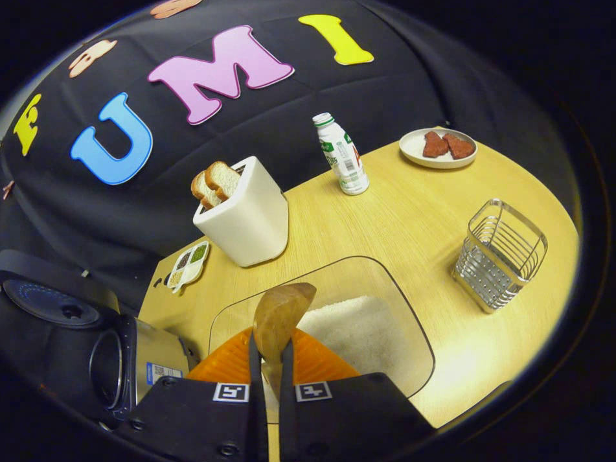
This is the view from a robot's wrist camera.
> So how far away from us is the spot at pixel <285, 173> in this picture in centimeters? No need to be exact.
About 64cm.
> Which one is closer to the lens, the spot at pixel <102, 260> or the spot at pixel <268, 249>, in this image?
That would be the spot at pixel <268, 249>.
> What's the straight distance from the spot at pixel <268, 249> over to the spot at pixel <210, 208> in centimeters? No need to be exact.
Roughly 14cm in a straight line.
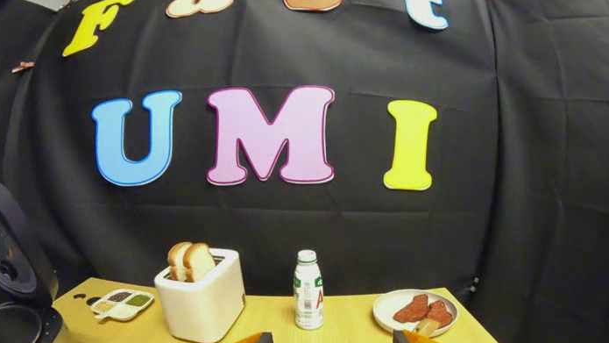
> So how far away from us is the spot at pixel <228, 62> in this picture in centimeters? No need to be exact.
About 78cm.
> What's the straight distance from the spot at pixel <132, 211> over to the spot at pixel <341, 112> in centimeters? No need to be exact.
Roughly 72cm in a straight line.
